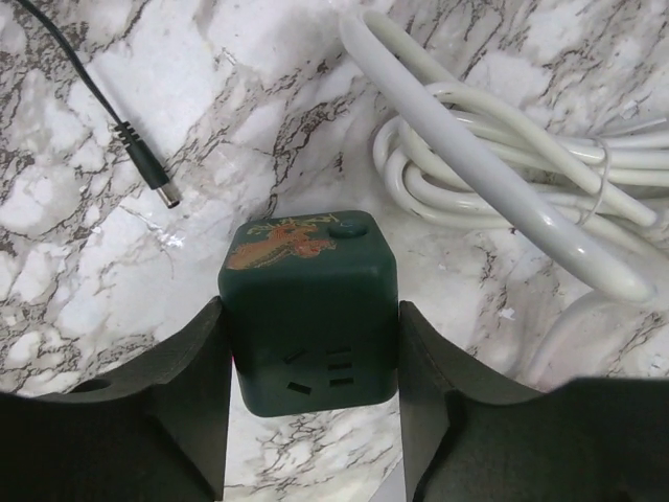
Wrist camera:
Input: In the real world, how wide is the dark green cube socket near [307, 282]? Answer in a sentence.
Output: Measured across, the dark green cube socket near [307, 282] comes to 5.2 cm.
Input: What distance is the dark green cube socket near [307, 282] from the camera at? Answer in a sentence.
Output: Relative to the camera, the dark green cube socket near [307, 282] sits at a depth of 12.1 cm.
